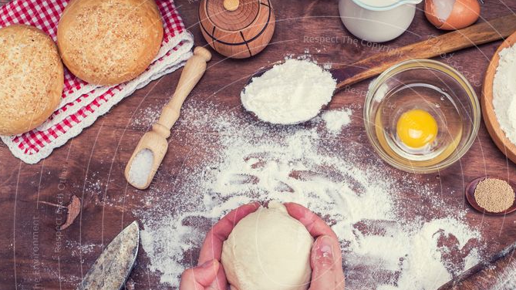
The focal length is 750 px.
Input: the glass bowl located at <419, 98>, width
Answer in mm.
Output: I'd say 122 mm.
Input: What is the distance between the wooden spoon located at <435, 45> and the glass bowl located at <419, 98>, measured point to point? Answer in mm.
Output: Close to 59 mm.
